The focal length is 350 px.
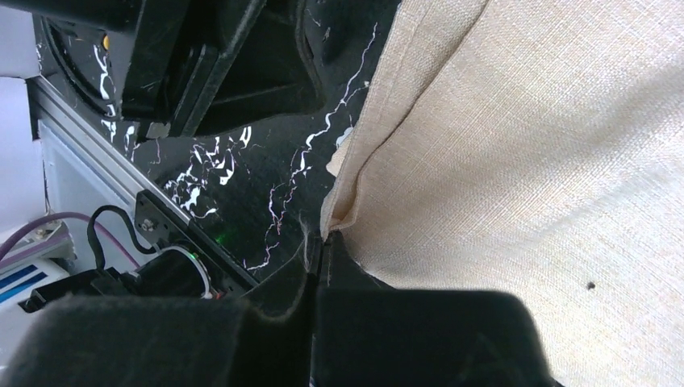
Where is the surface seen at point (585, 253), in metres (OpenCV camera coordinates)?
(0.126, 0.029, 0.179)

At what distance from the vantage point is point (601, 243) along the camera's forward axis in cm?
17.4

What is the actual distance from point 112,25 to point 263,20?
45 millimetres

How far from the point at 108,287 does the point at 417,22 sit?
30.5 centimetres

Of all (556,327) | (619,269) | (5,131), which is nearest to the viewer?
(619,269)

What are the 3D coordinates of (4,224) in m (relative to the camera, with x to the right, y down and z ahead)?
(-0.488, 0.040, 0.500)

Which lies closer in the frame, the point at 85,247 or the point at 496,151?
the point at 496,151

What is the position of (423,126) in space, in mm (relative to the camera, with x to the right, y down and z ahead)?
(45, -39, 193)

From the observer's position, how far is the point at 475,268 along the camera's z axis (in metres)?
0.209

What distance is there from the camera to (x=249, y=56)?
0.438 feet

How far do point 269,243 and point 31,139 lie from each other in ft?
1.258

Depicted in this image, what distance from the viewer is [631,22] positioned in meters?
0.138

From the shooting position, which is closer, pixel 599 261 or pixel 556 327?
pixel 599 261

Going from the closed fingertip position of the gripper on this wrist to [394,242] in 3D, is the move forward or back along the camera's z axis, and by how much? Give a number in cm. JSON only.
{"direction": "forward", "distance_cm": 8.0}

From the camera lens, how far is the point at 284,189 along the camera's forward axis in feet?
0.894

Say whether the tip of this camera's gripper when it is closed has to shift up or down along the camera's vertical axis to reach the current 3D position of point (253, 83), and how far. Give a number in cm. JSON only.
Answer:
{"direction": "up", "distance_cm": 6.4}

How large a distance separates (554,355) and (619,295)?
56 mm

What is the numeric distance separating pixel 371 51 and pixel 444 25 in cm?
4.2

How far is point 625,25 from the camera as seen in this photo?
0.459ft

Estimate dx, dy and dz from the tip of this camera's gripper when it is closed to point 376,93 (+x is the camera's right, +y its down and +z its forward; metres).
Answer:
(0.026, -0.074, 0.042)

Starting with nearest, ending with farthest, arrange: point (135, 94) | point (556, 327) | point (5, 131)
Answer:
1. point (135, 94)
2. point (556, 327)
3. point (5, 131)

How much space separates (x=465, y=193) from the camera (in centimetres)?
19.5

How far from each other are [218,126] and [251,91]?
0.021 metres

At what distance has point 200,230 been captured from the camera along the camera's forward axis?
35.9 cm

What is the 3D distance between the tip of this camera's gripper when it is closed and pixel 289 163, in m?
0.120

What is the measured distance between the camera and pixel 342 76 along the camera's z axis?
0.684 ft

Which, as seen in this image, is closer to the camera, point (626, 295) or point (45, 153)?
point (626, 295)
